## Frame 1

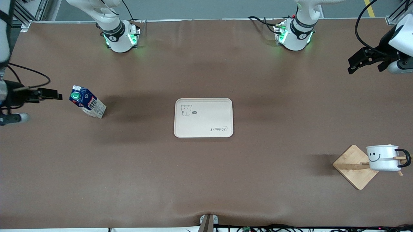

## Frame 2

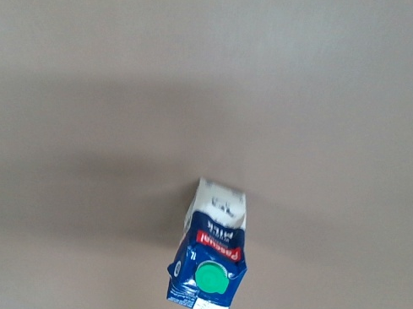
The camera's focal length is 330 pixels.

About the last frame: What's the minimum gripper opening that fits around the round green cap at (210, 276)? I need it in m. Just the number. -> 0.034
